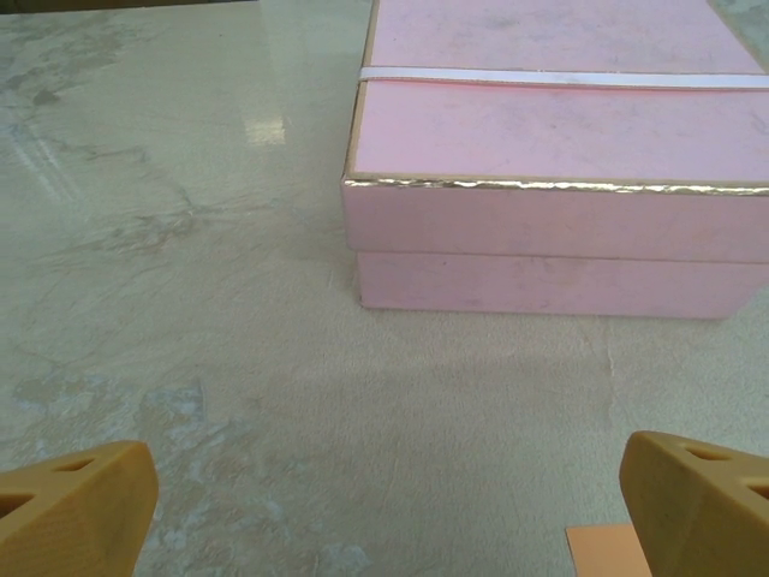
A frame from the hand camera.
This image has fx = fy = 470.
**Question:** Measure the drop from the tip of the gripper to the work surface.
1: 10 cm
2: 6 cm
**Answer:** 2

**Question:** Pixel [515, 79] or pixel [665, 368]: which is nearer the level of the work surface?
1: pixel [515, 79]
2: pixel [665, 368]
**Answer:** 2

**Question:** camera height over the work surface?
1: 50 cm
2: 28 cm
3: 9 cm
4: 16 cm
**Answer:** 4

